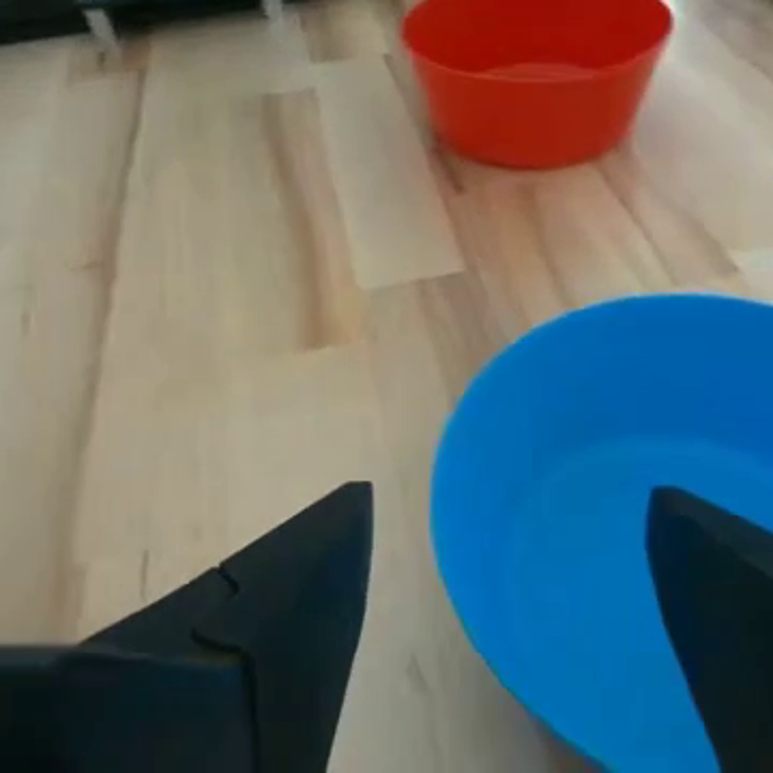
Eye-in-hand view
Operator: Which one are the fingertips closer to: the blue bowl @ (713, 396) or the red bowl @ (503, 106)?
Robot: the blue bowl
